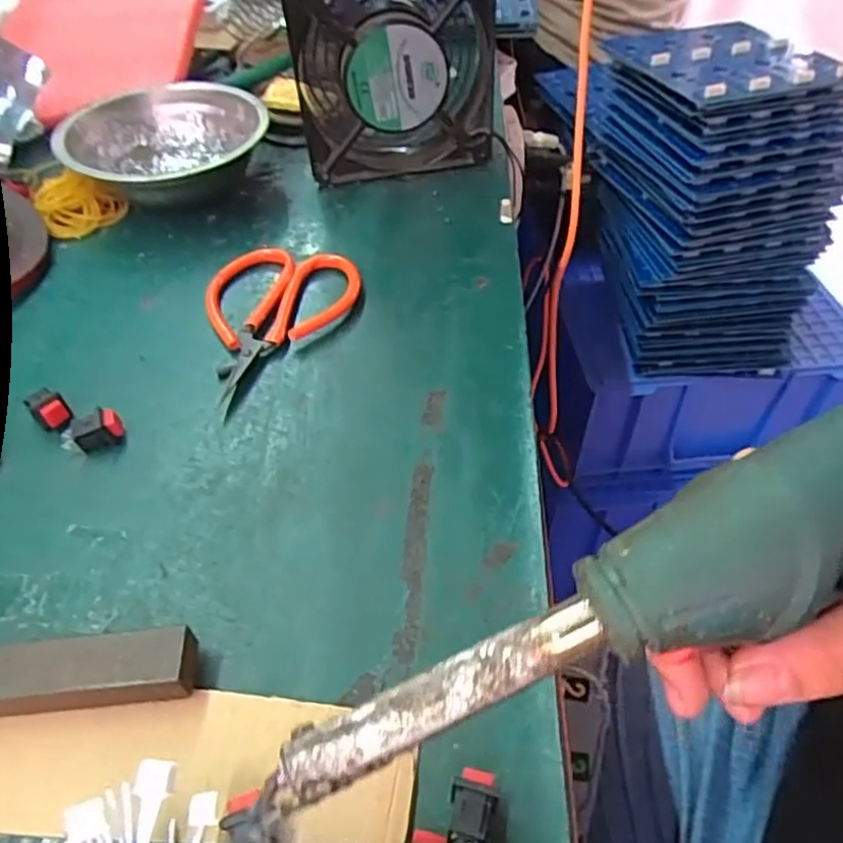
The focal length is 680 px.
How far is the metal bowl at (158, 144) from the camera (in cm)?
43.0
